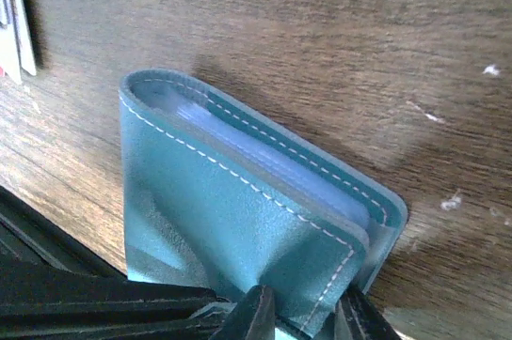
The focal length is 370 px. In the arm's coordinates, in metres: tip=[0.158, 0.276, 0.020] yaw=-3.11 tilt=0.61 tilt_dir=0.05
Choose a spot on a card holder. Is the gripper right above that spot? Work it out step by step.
Card holder: pixel (235, 203)
Where the gripper would land: (305, 306)
Error right in the image: about -0.015 m
Error up in the image: about 0.029 m
Image right, in the arm's axes = (cos(yaw), sin(yaw)) = (cos(-3.11), sin(-3.11)) = (-1.000, -0.032)
Image up, in the arm's axes = (-sin(yaw), cos(yaw)) = (0.032, -1.000)
Move = error right * image right + error up * image up = -0.015 * (-1.000, -0.032) + 0.029 * (0.032, -1.000) = (0.016, -0.029) m
Goal = tip + move = (0.158, 0.276) + (0.016, -0.029) = (0.174, 0.247) m
Length of the move = sqrt(0.016^2 + (-0.029)^2) = 0.033 m
Lined up (within 0.02 m)? 0.033 >= 0.02, so no
